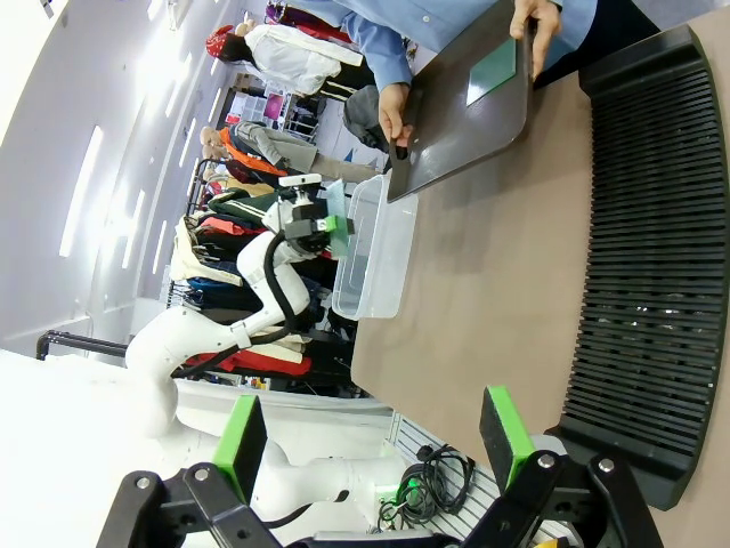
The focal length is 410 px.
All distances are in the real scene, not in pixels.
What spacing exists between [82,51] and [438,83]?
2850 millimetres

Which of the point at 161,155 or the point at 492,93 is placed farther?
the point at 161,155

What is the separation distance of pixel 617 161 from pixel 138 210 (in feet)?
18.881

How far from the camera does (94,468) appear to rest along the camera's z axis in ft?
5.131

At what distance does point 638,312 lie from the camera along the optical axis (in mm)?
352

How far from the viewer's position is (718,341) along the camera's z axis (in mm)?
261

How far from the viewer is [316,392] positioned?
257.2 centimetres

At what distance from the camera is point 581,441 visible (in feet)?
1.215

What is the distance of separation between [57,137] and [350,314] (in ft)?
8.685

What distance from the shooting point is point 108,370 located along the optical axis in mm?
1937

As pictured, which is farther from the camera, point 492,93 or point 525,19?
point 492,93

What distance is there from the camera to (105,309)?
14.017ft

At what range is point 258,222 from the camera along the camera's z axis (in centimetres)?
192.5

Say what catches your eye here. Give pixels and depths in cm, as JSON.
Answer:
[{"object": "box", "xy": [378, 246], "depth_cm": 84.9}, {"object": "rack", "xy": [655, 262], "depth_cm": 34.1}, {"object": "tray", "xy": [456, 114], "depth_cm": 61.4}]

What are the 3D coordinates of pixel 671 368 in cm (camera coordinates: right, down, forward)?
(28.5, 8.0, 30.3)

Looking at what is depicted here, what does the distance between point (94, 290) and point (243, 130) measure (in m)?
2.408

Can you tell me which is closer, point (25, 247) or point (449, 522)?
point (449, 522)

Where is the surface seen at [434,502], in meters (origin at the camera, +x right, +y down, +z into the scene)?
(0.153, 0.492, 0.822)
